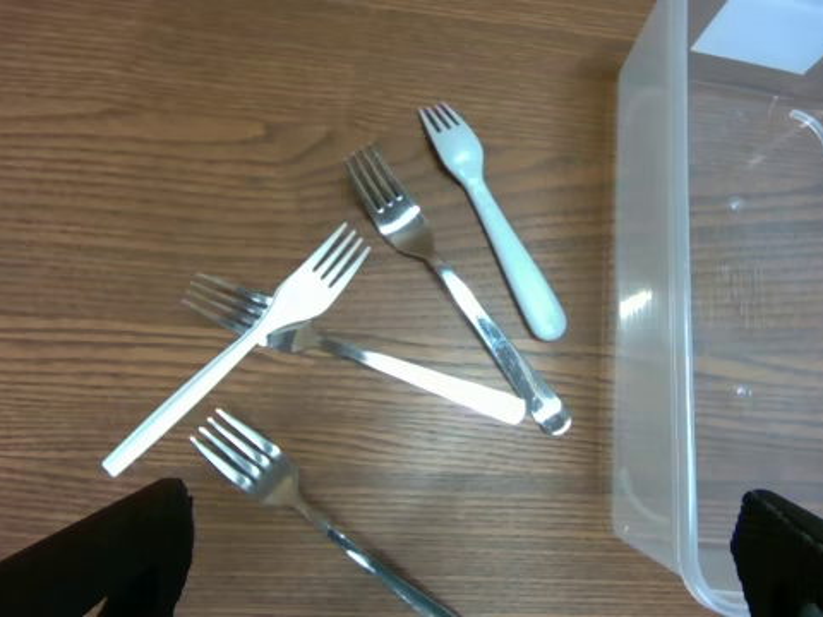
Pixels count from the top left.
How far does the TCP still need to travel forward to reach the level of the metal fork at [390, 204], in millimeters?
239mm.
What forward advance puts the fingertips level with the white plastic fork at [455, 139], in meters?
0.268m.
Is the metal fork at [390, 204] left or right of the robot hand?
Left.
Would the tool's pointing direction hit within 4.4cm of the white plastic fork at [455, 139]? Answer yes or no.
Yes.
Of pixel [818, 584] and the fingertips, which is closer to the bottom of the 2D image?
Pixel [818, 584].
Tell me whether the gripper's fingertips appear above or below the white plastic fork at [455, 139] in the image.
Below.
